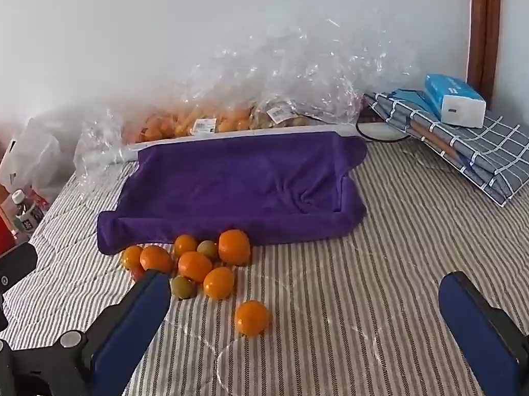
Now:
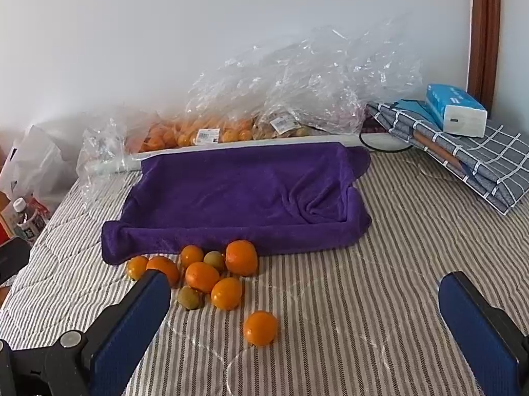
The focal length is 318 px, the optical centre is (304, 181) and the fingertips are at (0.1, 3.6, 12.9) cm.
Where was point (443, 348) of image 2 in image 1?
[436, 341]
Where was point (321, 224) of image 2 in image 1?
[315, 213]
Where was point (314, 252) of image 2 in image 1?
[307, 242]
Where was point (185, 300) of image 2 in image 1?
[178, 290]
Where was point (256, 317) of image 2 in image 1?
[247, 306]
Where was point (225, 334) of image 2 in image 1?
[217, 323]
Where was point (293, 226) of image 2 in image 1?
[287, 216]
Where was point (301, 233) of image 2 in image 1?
[295, 223]
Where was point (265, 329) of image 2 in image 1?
[255, 318]
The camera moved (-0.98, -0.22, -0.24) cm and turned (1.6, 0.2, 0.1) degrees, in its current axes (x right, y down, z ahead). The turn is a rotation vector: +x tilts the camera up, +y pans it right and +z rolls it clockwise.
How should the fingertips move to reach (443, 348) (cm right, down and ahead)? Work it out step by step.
Match in image 1: (436, 341)
Lens distortion: too large to triangulate
Depth ≈ 26.2 cm
Right of the camera ≈ 13.8 cm
Down from the camera ≈ 16.6 cm
Offset = (right, down, depth) - fingertips = (13.8, 16.6, 26.2) - (0.1, 3.6, 12.9) = (13.7, 13.0, 13.3) cm
Between the fingers? no
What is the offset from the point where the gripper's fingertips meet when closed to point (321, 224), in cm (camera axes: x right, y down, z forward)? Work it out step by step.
Match in image 1: (315, 213)
Lens distortion: small
With the camera's turn undone = (315, 213) rotated by (-1.6, -0.2, -0.1) degrees = (314, 222)
Disparity in x = 314 - 321 = -7 px, too small to triangulate
Depth ≈ 37.5 cm
Right of the camera = (x - centre x) × depth / focal length = (321 - 304) × 37.5 / 318 = 2.0 cm
Down from the camera = (y - centre y) × depth / focal length = (224 - 181) × 37.5 / 318 = 5.1 cm
Offset = (right, down, depth) - fingertips = (2.0, 5.1, 37.5) - (0.1, 3.6, 12.9) = (1.9, 1.5, 24.6) cm
Between the fingers? no
